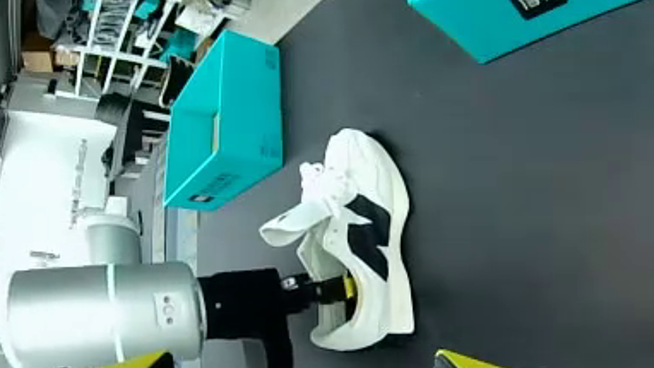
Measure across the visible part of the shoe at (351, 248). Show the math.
Physical size ≈ 23.3 cm
Edge pixels: (311, 165), (393, 332)
Size in the image = sqrt((393 - 311)^2 + (332 - 165)^2) = 186 px
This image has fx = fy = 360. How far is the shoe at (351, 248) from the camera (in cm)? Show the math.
Distance from the camera = focal length * physical size / size in the image = 360 * 23.3 / 186 = 45.1 cm
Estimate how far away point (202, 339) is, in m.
0.303
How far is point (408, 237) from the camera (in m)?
0.438
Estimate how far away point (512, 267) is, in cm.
32.3
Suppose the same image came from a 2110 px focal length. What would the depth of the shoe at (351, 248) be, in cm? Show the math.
Distance from the camera = focal length * physical size / size in the image = 2110 * 23.3 / 186 = 264.3 cm
